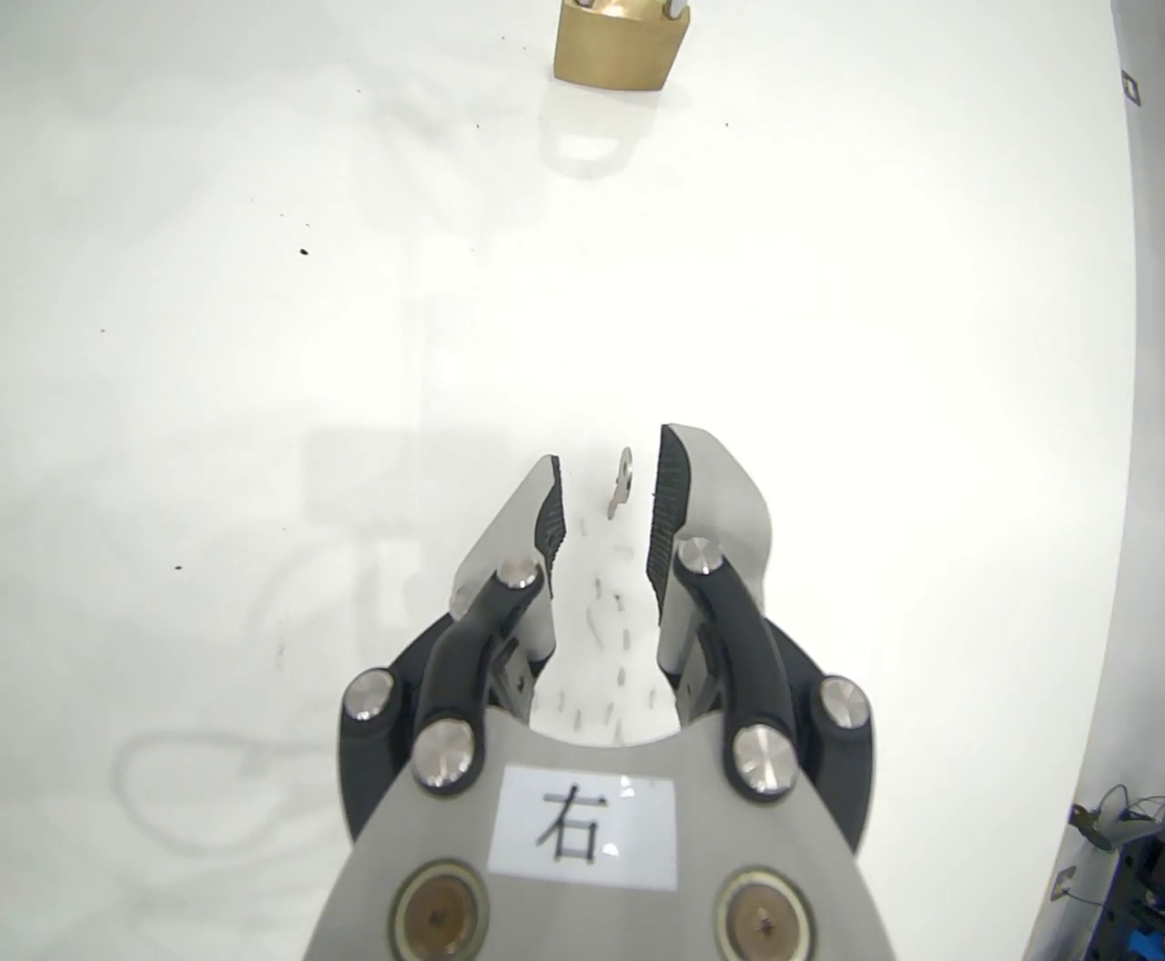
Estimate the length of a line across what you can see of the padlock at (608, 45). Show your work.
Actual size ≈ 4.6 cm
Edges: (555, 45), (680, 45)
Size in pixels = 680 - 555 = 125 px
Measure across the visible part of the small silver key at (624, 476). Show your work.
Actual size ≈ 2.4 cm
Edges: (616, 511), (631, 450)
Size in pixels = √((631 - 616)² + (511 - 450)²) = 63 px
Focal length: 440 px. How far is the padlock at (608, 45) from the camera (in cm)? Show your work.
Distance = focal length · actual size / size in pixels = 440 · 4.6 / 125 = 16.2 cm
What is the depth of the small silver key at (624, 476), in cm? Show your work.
Distance = focal length · actual size / size in pixels = 440 · 2.4 / 63 = 16.8 cm
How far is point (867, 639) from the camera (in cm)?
19.1
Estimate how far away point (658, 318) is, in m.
0.17
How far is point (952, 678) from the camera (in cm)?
20.1
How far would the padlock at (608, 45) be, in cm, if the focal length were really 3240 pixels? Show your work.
Distance = focal length · actual size / size in pixels = 3240 · 4.6 / 125 = 119.2 cm
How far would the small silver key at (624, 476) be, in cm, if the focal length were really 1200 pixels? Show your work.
Distance = focal length · actual size / size in pixels = 1200 · 2.4 / 63 = 45.7 cm
